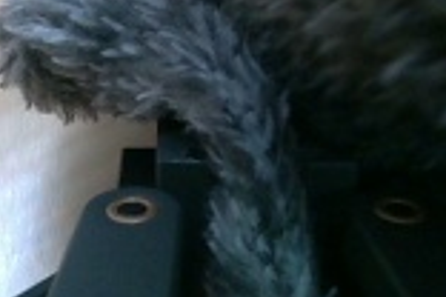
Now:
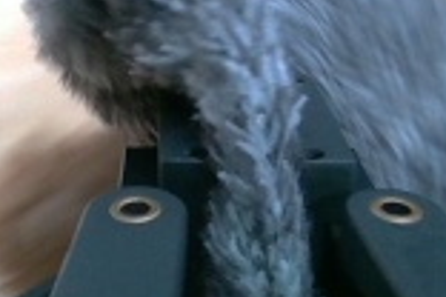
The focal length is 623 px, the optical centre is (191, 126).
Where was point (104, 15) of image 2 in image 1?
moved
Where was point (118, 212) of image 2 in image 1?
on the gripper
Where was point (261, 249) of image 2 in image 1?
moved
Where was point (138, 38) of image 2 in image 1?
moved
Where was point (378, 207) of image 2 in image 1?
on the gripper
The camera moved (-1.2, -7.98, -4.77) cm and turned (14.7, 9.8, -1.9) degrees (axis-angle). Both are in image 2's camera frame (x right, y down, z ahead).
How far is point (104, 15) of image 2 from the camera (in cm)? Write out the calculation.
Same point in image 1: it moved, so can't triangulate
Estimated depth: about 10.8 cm
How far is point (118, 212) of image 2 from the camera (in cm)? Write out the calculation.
Same point in image 1: it moves with the camera, so can't triangulate
Estimated depth: about 7.9 cm
